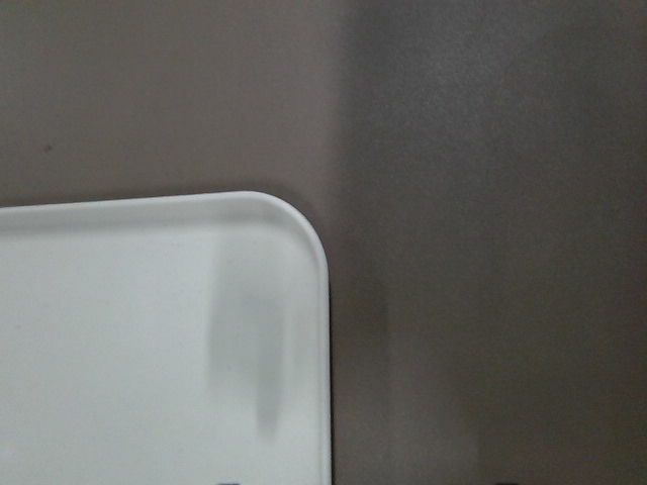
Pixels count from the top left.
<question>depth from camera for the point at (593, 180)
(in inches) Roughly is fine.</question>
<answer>7</answer>
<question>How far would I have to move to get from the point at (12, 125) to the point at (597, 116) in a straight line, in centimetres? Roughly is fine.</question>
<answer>26</answer>
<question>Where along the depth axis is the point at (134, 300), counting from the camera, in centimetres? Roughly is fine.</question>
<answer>21</answer>
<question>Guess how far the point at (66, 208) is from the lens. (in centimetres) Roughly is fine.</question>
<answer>21</answer>
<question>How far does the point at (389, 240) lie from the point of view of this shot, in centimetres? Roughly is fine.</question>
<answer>18</answer>
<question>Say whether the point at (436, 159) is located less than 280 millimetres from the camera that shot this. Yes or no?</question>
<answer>yes</answer>
